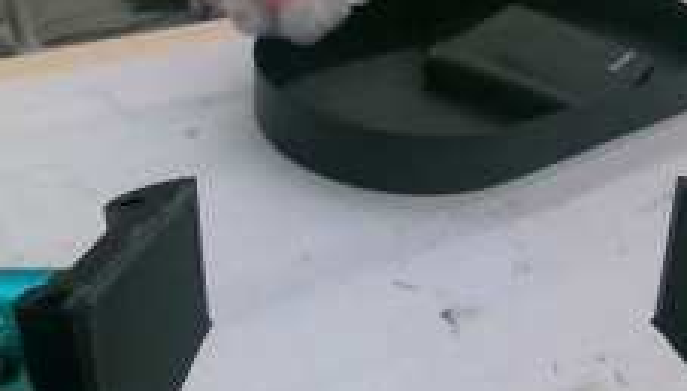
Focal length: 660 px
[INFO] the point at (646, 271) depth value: 24.7 centimeters.
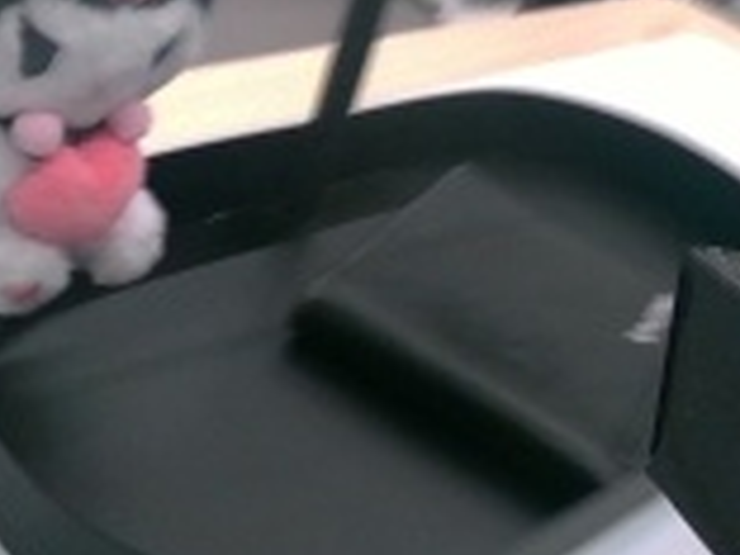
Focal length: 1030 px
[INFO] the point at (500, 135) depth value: 40.1 centimeters.
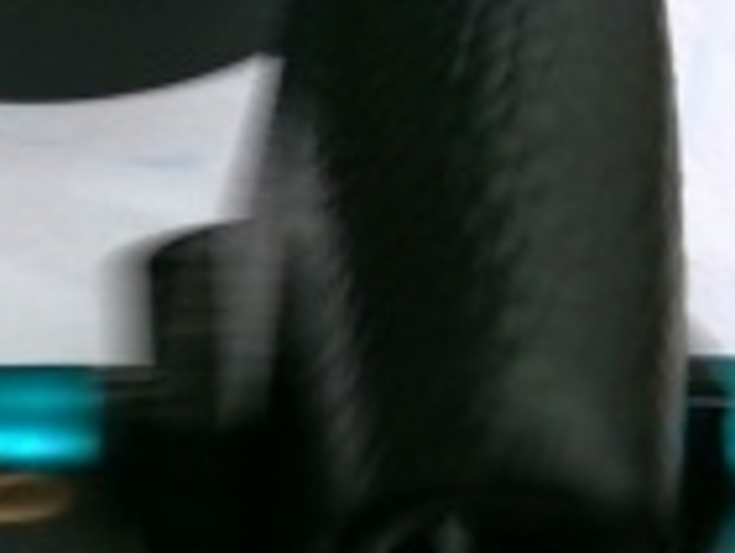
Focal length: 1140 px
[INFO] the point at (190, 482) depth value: 8.4 centimeters.
